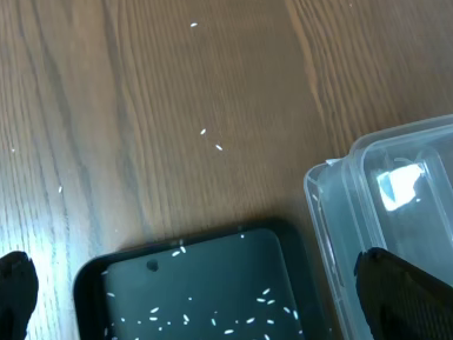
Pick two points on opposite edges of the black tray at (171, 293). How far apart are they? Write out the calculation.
Real size: about 20.6 cm
Opposite edges: (74, 283), (313, 283)
Apparent size = 313 - 74 = 239 px
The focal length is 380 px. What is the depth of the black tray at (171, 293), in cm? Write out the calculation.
Depth = focal length * real size / apparent size = 380 * 20.6 / 239 = 32.8 cm
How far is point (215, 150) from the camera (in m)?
0.359
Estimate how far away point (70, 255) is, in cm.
32.9
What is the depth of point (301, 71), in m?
0.383
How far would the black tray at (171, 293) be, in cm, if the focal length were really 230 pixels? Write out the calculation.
Depth = focal length * real size / apparent size = 230 * 20.6 / 239 = 19.8 cm
